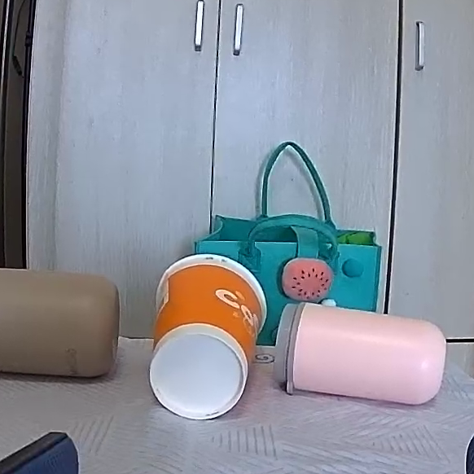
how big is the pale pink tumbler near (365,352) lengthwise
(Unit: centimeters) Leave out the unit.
11.5
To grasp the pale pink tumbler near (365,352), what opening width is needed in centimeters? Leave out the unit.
6.0
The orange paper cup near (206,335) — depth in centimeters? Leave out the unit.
35.7
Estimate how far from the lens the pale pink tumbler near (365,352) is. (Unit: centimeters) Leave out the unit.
40.4
